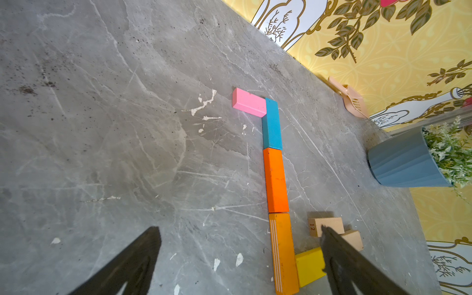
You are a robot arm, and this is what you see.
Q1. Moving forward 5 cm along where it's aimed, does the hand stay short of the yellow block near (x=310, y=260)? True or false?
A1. true

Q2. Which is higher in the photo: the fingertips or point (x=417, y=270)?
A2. The fingertips are higher in the photo.

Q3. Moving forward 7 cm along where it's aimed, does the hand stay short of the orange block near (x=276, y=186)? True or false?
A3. true

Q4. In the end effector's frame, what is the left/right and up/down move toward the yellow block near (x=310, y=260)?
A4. The sideways and vertical offset from the gripper's axis to the yellow block near (x=310, y=260) is 103 mm right and 155 mm down.

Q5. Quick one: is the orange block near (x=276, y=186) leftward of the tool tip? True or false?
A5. false

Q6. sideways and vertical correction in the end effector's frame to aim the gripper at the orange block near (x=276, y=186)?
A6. The gripper should go 57 mm right and 76 mm down.

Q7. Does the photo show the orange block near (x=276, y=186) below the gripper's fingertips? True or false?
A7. False.

